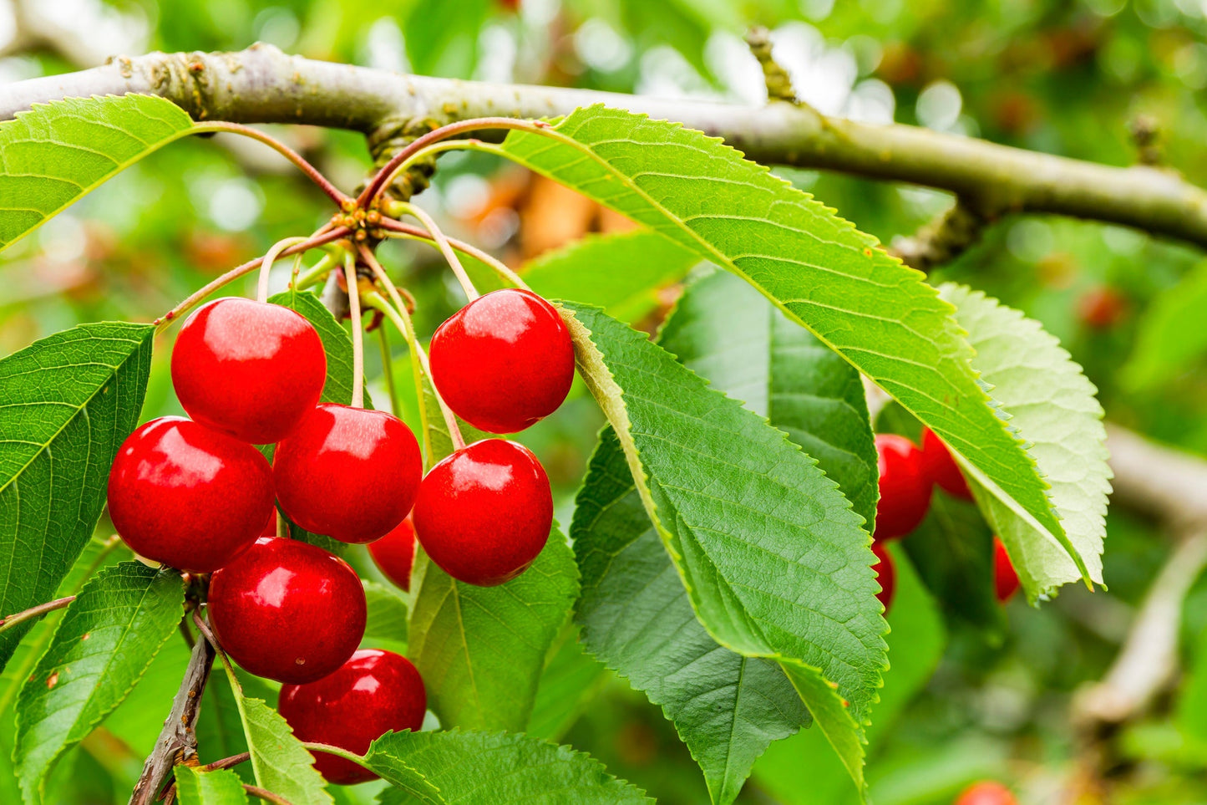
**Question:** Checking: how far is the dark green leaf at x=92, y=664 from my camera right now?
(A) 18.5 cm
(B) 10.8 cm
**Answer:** (A)

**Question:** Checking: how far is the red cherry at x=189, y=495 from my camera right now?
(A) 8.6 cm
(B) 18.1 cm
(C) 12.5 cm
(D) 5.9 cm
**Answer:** (B)

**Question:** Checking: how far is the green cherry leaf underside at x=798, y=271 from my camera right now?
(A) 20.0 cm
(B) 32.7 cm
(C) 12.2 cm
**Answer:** (A)

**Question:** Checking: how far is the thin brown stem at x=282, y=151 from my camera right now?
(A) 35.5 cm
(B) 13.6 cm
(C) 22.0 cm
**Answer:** (C)

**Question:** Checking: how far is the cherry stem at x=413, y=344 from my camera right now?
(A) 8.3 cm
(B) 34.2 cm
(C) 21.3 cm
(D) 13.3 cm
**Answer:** (C)

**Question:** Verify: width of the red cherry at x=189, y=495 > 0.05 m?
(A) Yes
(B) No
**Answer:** (B)

